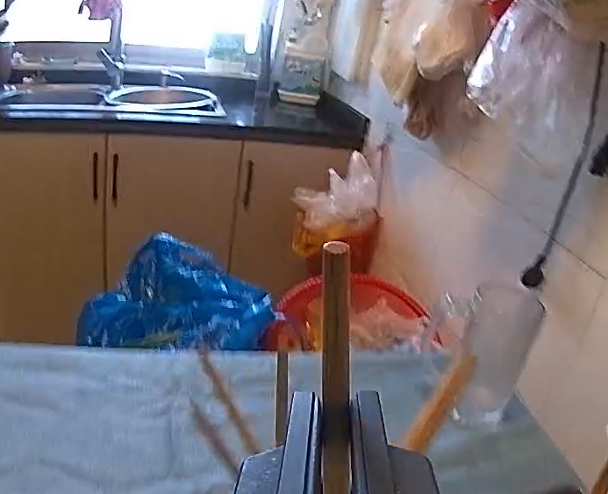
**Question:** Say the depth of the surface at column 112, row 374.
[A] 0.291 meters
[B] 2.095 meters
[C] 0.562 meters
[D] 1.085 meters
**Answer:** [C]

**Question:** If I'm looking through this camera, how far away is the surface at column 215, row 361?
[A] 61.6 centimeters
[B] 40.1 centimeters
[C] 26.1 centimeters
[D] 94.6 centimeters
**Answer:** [A]

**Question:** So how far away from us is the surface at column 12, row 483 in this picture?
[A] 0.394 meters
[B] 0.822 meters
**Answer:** [A]

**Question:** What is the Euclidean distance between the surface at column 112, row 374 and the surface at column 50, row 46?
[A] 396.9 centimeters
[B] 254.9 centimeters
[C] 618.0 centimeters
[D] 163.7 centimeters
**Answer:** [D]

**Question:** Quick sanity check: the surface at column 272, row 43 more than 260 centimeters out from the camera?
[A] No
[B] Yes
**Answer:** [A]

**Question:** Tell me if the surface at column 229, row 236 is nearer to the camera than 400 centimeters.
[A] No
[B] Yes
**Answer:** [B]

